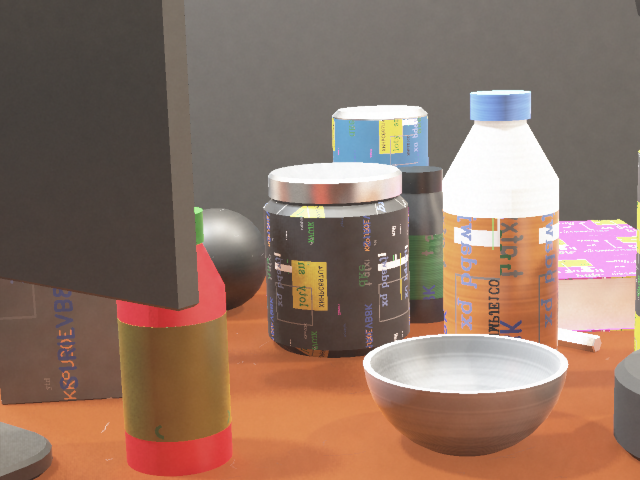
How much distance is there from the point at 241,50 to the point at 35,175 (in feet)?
2.710

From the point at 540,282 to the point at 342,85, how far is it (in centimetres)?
62.7

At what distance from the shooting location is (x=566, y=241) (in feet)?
2.560

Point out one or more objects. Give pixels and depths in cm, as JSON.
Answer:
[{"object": "bowl", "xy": [465, 370], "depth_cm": 54.5}, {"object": "bottle", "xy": [501, 227], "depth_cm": 56.6}]

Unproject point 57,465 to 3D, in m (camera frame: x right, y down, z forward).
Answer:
(-0.113, 0.097, 0.499)

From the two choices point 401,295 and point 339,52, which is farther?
point 339,52

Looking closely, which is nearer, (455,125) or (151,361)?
(151,361)

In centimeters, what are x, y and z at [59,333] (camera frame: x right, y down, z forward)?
(-12.9, 4.6, 57.6)

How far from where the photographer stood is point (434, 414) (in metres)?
0.471

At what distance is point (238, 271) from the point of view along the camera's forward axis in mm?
722

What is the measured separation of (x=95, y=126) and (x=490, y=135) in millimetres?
291

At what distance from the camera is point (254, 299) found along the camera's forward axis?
2.570 feet

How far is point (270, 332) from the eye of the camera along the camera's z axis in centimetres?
66.4

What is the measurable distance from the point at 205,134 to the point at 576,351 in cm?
60.2

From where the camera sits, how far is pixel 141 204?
0.315 meters

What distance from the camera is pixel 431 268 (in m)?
0.704

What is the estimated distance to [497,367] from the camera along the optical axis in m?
0.541

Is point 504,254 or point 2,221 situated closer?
point 2,221
